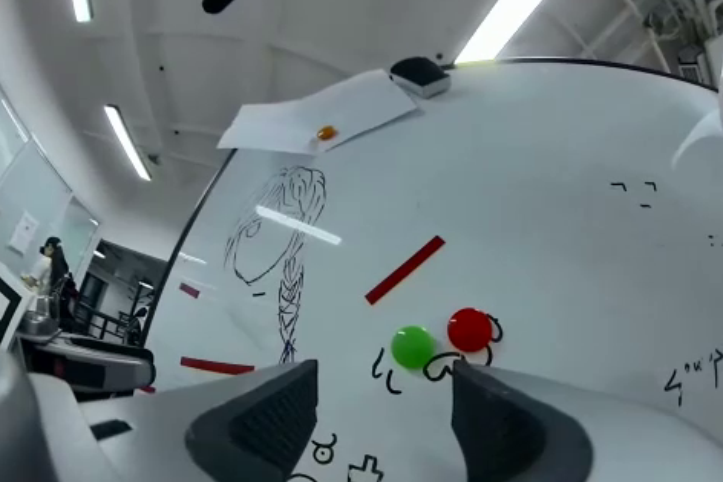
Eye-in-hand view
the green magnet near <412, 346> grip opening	3 centimetres
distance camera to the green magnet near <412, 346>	15 centimetres
